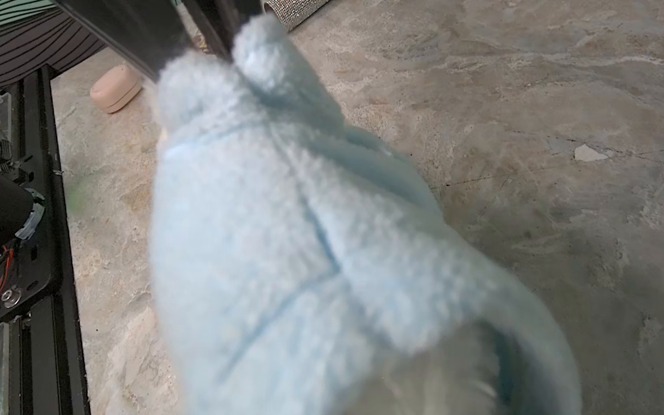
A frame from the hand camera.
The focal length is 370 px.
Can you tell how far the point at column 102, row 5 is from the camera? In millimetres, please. About 73 millimetres.
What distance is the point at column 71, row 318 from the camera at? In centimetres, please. About 31.9 centimetres.
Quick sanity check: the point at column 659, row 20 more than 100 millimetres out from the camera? Yes.
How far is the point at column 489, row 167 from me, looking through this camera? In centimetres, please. About 28.4 centimetres.
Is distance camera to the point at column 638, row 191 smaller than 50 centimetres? Yes.
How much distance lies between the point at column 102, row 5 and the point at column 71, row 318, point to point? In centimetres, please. About 32.5 centimetres.
